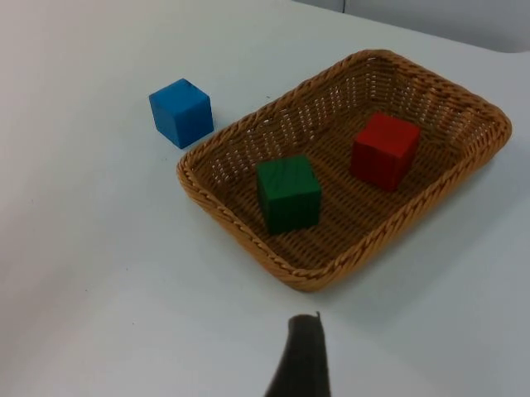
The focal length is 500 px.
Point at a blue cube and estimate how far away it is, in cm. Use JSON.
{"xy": [180, 107], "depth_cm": 54.9}
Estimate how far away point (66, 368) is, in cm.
41.1
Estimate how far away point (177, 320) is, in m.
0.436
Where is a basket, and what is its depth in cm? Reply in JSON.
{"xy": [315, 120], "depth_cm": 56.1}
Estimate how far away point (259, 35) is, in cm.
73.1
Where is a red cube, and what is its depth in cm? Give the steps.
Location: (385, 146)
Edge pixels: (369, 182), (397, 118)
Size in the image = sqrt((397 - 369)^2 + (182 - 118)^2) = 70 px
Real size: about 6.8 cm
Depth = focal length * real size / size in the image = 500 * 6.8 / 70 = 48.6 cm
